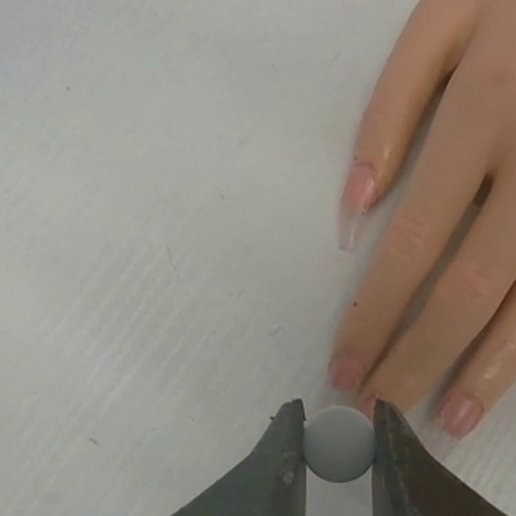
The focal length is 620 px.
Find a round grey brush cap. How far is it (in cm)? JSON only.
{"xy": [340, 432], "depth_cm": 12.6}
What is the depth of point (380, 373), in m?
0.169
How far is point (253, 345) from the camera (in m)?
0.180
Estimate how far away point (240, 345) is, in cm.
18.1
